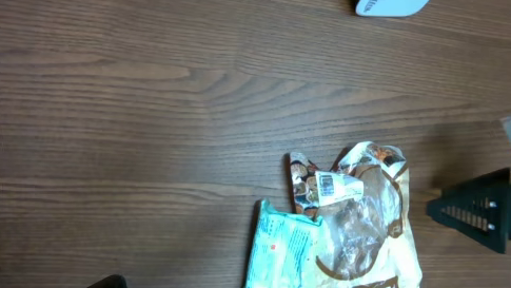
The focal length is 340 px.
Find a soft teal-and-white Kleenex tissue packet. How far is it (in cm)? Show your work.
Location: (279, 281)
Edges: (250, 258), (311, 272)
Size in the image = sqrt((311 - 250)^2 + (272 - 258)^2) = 63 px
True size ≈ 6.8 cm
Distance = focal length * true size / size in the image = 340 * 6.8 / 63 = 36.7 cm
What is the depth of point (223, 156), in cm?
37.2
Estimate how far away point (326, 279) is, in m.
0.381
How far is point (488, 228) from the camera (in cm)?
32.5
